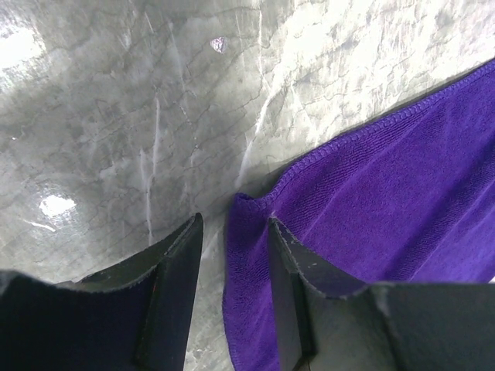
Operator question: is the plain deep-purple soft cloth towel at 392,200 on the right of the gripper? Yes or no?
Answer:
Yes
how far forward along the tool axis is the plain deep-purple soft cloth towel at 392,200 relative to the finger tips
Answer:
4.7 centimetres or so.
